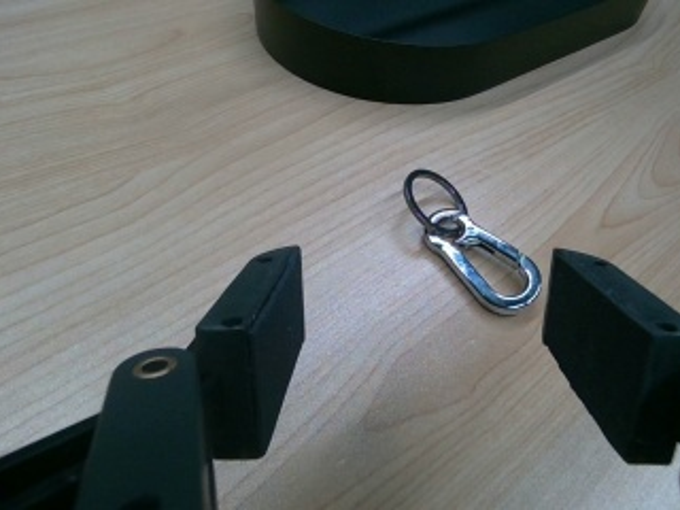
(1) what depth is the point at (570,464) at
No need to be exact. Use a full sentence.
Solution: The point at (570,464) sits 12 cm from the camera.
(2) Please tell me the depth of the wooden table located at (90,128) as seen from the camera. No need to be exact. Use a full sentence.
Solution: From the lens, the wooden table located at (90,128) is about 20 cm away.
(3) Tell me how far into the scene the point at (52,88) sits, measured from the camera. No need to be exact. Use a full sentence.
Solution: In camera coordinates, the point at (52,88) has a depth of 22 cm.
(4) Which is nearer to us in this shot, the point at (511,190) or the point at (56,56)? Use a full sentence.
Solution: Comparing the point at (511,190) with the point at (56,56), the nearer to the camera is the point at (511,190).
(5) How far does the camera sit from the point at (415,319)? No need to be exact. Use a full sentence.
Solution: The depth at the point at (415,319) is 15 cm.
